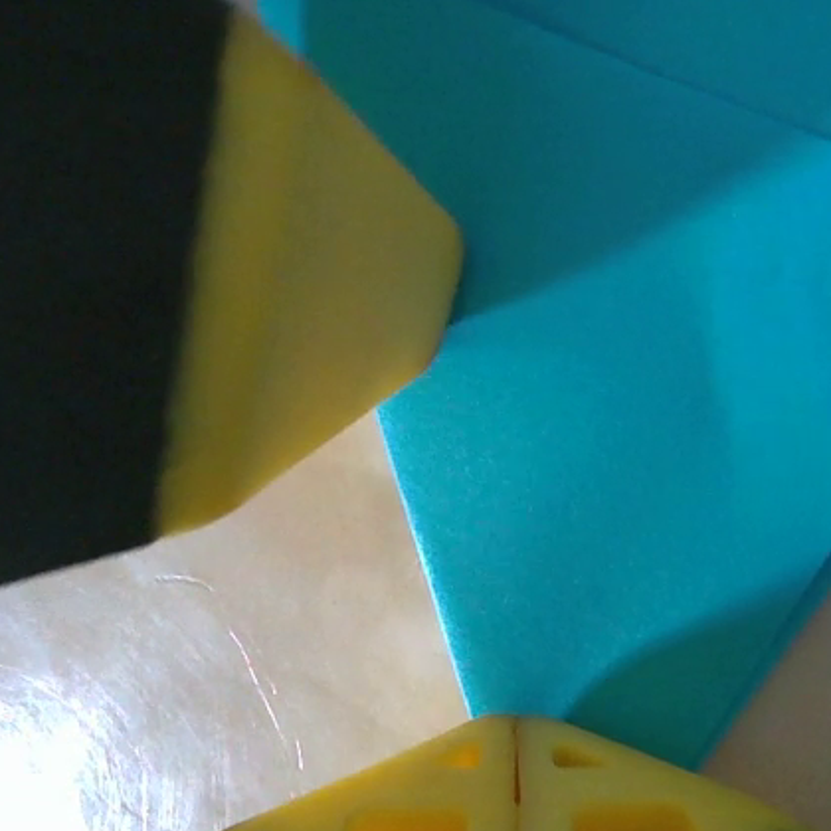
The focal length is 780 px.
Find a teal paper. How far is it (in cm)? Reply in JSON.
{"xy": [719, 307], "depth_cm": 7.5}
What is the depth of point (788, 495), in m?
0.075
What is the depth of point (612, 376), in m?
0.081
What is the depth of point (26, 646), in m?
0.140
